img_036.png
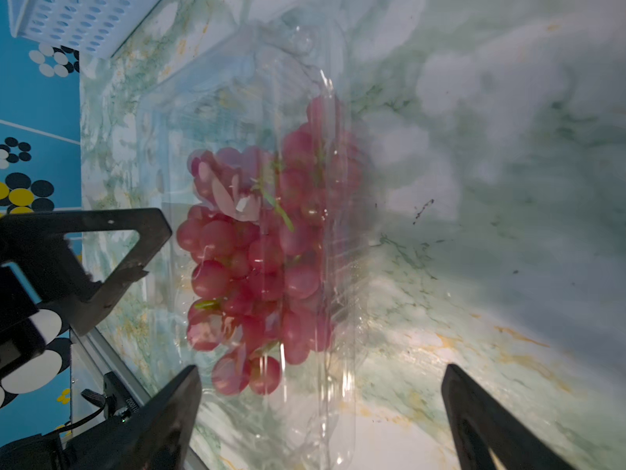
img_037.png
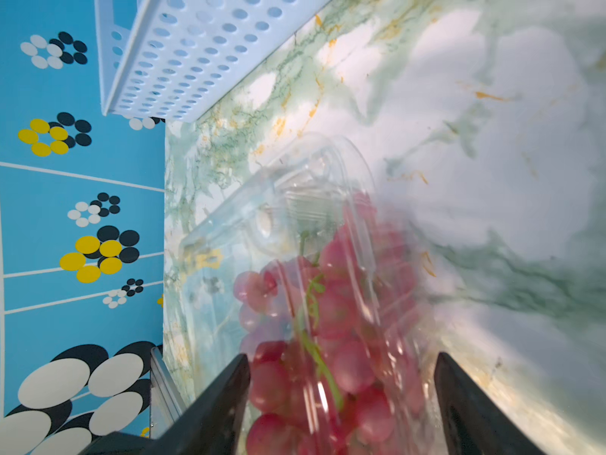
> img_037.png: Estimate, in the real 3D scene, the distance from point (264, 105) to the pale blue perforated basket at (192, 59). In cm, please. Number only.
5.8
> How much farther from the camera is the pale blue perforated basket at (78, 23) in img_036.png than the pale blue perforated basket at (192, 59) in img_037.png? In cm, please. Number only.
7.0
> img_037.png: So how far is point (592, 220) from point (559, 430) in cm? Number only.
7.3
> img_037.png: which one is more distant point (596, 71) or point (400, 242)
point (400, 242)
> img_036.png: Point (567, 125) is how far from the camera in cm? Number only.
10.2
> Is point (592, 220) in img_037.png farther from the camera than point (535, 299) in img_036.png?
nope
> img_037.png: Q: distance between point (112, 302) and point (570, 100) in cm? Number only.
61.8
